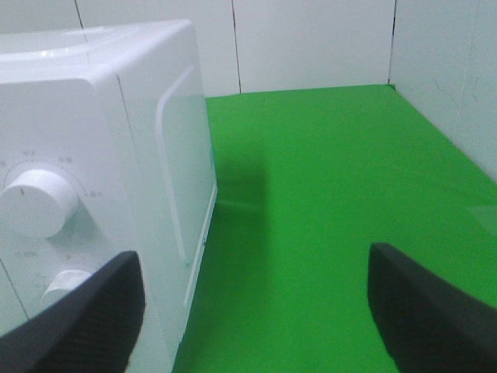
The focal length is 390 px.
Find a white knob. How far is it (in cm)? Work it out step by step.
Location: (39, 201)
Edge pixels: (16, 231), (58, 175)
Apparent span = √((58 - 16)² + (231 - 175)²) = 70 px
Real span ≈ 4.1 cm
Depth = focal length · real span / apparent span = 390 · 4.1 / 70 = 22.8 cm
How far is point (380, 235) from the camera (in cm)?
44.9
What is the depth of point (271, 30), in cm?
88.5
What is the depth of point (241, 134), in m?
0.76
